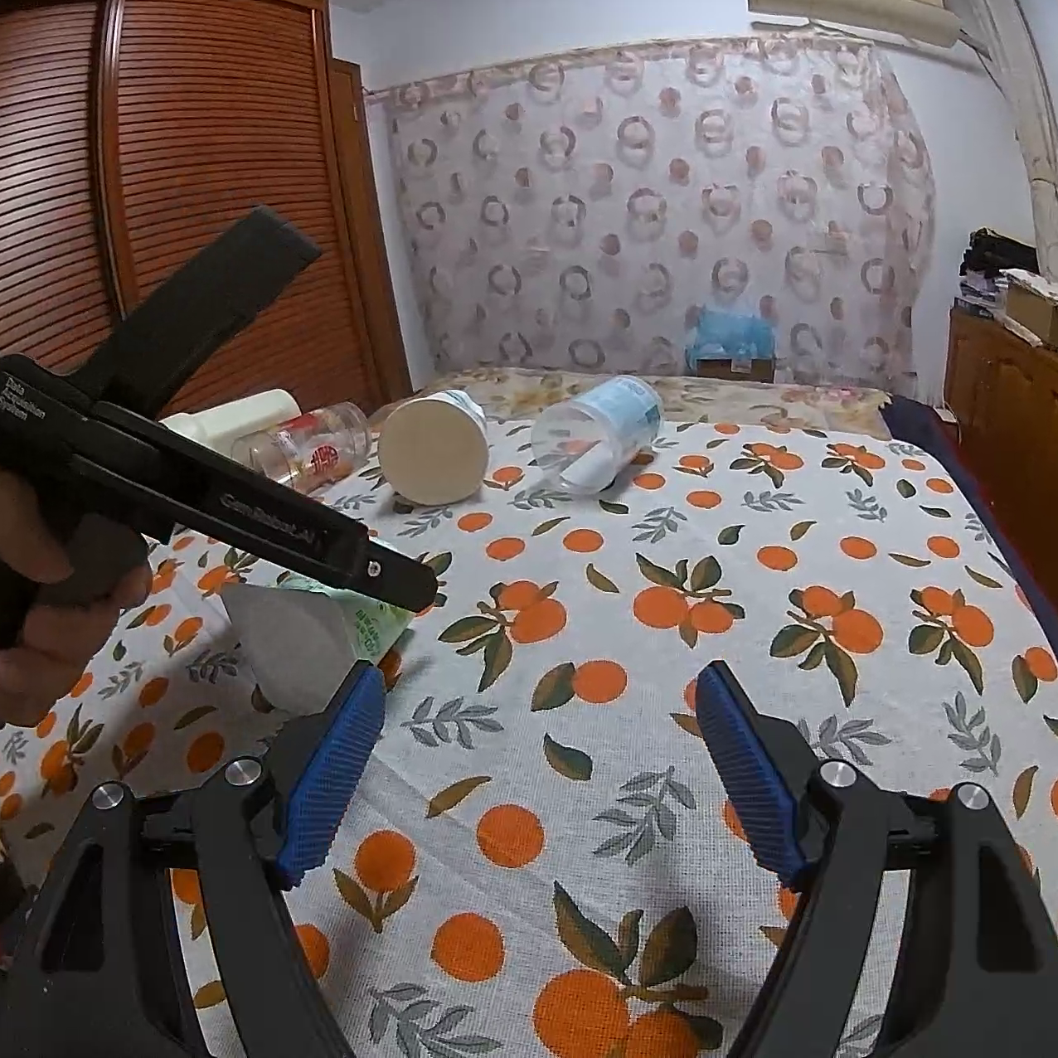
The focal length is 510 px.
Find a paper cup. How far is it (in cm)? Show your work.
Position in the image: (434, 438)
Endpoints: (428, 396), (438, 505)
Apparent size = sqrt((438 - 428)^2 + (505 - 396)^2) = 109 px
True size ≈ 7.0 cm
Distance = focal length * true size / apparent size = 510 * 7.0 / 109 = 32.8 cm
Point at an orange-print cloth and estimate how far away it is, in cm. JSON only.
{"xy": [541, 876], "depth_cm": 12.5}
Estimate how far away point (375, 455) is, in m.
0.42
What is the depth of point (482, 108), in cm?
162.6
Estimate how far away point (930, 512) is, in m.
0.25
